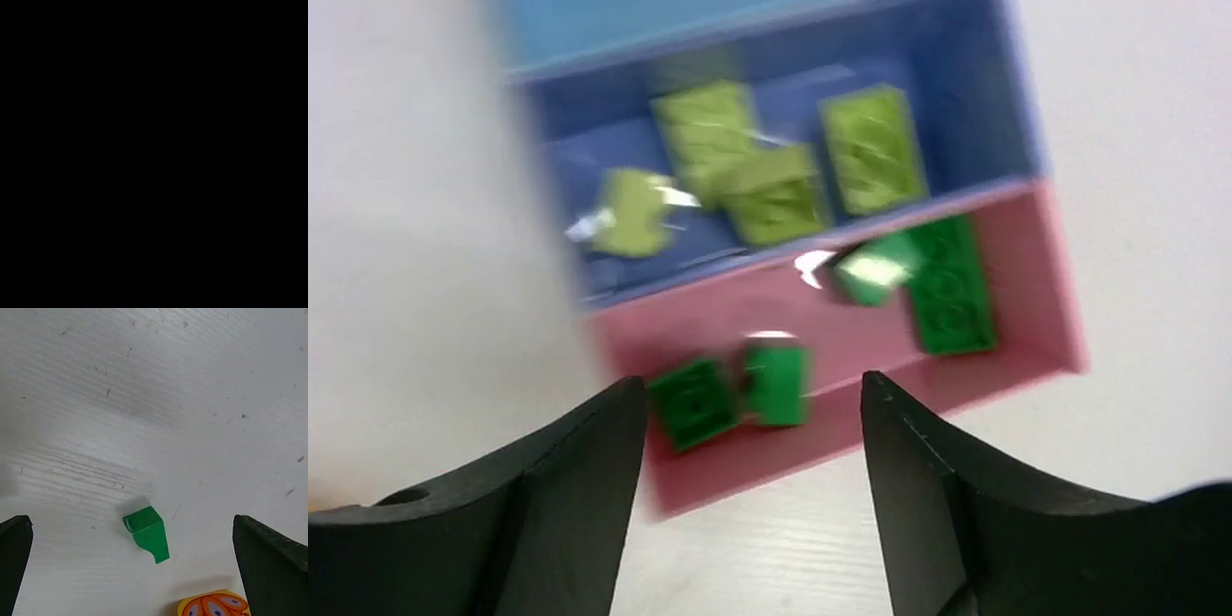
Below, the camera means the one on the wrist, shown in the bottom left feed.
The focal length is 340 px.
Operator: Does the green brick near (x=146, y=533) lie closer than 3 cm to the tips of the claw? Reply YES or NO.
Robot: NO
